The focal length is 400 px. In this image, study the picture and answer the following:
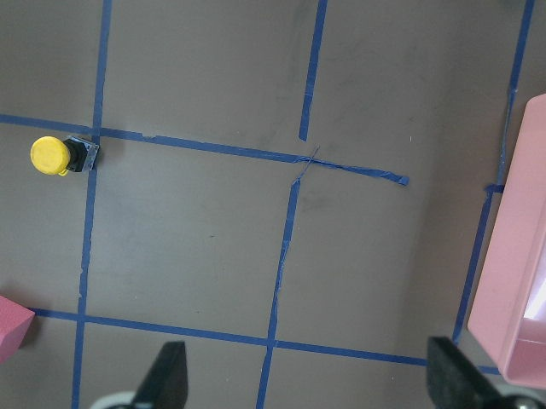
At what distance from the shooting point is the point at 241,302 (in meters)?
0.50

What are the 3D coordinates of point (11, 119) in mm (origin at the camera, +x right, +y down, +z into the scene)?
(-308, -101, 463)

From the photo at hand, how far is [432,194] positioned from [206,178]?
0.897ft

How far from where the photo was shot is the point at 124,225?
483 mm

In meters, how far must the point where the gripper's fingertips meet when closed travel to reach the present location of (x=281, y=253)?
0.33

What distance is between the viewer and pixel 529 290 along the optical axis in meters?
0.39

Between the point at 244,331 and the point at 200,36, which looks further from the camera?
the point at 244,331

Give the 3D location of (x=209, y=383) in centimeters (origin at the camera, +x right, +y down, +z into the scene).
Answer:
(-8.4, 23.1, 51.5)

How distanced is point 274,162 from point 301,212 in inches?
2.73

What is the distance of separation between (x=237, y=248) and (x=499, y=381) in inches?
15.24

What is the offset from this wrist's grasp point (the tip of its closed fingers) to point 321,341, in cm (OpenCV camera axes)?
(4.8, 11.6, 34.6)

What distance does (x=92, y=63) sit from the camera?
0.45m

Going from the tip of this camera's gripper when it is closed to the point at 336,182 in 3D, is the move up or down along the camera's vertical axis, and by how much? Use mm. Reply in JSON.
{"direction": "up", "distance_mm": 86}

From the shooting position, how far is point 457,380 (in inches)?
4.75

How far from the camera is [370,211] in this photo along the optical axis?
0.48 meters

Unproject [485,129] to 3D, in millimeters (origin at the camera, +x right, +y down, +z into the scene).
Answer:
(249, -91, 467)

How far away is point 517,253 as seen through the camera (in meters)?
0.43

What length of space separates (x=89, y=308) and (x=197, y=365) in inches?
6.12

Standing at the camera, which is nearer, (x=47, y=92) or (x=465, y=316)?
(x=47, y=92)

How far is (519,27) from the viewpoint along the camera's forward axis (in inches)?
17.73

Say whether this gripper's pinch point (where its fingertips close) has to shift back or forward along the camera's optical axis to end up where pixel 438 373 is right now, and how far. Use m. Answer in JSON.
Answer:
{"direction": "back", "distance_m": 0.025}

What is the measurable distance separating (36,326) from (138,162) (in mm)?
252

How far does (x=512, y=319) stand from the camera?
1.348 feet

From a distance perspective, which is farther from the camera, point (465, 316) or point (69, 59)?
point (465, 316)

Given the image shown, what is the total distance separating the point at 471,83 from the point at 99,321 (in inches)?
21.18
